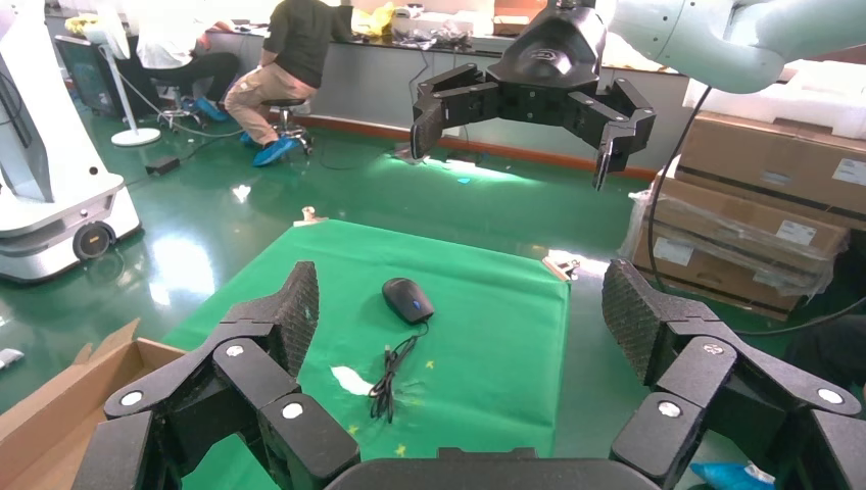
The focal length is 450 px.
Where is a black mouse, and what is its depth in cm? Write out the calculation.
Position in the image: (409, 298)
Endpoints: (394, 312), (420, 286)
Apparent span = sqrt((420 - 394)^2 + (312 - 286)^2) = 37 px
Actual span ≈ 6.6 cm
Distance from the camera = focal length * actual span / apparent span = 450 * 6.6 / 37 = 80.3 cm
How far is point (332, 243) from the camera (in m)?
0.92
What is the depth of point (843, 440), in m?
0.08
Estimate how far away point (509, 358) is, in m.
0.69
